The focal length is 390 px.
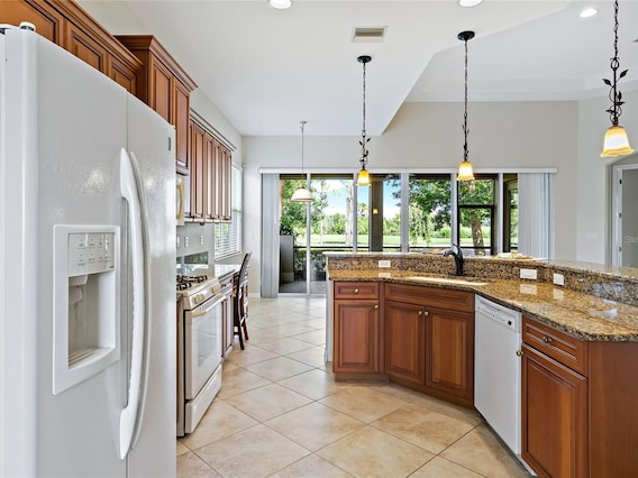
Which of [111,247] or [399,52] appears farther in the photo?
[399,52]

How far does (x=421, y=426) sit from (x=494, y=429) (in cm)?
45

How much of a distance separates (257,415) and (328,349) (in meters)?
1.27

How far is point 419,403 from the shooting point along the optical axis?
119 inches

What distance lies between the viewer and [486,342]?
101 inches

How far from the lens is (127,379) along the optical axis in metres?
1.05

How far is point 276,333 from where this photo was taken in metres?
4.97

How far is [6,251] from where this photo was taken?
0.73 m

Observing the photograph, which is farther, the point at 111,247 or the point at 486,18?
the point at 486,18

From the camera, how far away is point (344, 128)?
6731mm

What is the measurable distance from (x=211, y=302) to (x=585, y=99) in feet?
23.2

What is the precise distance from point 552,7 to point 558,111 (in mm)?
4623

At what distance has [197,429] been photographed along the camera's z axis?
8.40 ft

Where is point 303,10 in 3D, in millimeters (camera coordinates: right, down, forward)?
(-116, -1718, 2926)

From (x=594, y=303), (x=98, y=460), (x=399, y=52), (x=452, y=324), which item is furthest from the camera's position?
(x=399, y=52)

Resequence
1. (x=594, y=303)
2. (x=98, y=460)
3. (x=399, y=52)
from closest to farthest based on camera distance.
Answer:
(x=98, y=460) → (x=594, y=303) → (x=399, y=52)

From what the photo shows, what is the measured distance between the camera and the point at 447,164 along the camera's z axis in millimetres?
6972

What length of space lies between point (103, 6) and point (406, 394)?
3.55 m

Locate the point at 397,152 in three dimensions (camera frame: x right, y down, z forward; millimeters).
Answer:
(1403, -1569, 7068)

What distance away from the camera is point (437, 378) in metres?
3.02

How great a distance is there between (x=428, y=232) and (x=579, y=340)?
221 inches

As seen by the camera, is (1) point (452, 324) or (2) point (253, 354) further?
(2) point (253, 354)

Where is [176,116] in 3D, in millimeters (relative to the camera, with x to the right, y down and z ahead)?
(-1043, -902, 2826)
